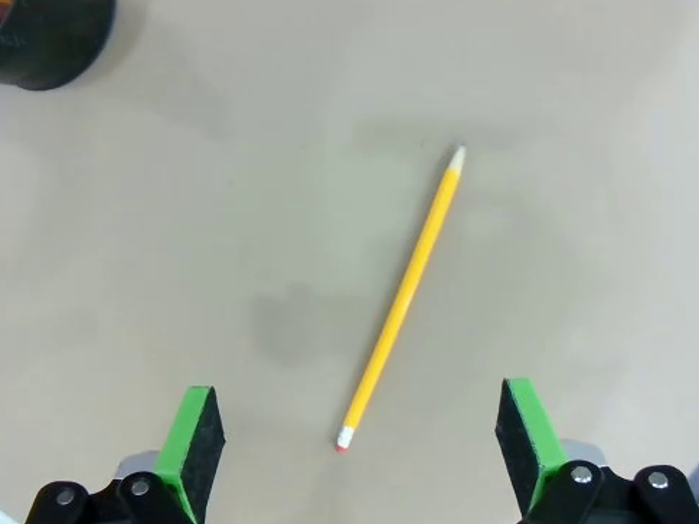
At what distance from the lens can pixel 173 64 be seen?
9.51 inches

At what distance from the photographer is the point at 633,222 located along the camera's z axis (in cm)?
28.0

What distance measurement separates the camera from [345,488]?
306 mm

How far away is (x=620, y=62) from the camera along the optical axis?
0.843ft

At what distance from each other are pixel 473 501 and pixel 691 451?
183 mm

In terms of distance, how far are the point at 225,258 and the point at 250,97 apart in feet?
0.274

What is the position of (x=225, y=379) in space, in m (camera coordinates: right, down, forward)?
(-0.069, 0.066, 0.282)

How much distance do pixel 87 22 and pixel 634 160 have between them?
0.302m

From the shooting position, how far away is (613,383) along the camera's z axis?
0.998 feet

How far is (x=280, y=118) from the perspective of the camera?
25.3cm

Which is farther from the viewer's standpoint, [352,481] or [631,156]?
[352,481]

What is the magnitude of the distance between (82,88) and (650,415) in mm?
410

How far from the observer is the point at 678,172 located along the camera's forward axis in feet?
0.901

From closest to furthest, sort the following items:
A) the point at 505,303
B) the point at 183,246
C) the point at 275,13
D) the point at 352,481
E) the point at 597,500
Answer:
the point at 597,500 → the point at 275,13 → the point at 183,246 → the point at 505,303 → the point at 352,481

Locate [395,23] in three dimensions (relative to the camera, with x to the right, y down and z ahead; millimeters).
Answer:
(23, -120, 245)

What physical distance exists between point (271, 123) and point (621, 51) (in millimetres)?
202

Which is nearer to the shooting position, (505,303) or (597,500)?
(597,500)

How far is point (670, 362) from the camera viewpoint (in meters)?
0.305

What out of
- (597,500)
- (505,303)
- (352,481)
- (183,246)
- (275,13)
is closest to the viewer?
(597,500)

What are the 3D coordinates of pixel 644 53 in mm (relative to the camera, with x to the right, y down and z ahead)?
(174, -121, 257)

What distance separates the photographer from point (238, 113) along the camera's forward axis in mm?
250

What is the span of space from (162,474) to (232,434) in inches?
7.79

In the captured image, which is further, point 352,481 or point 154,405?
point 352,481
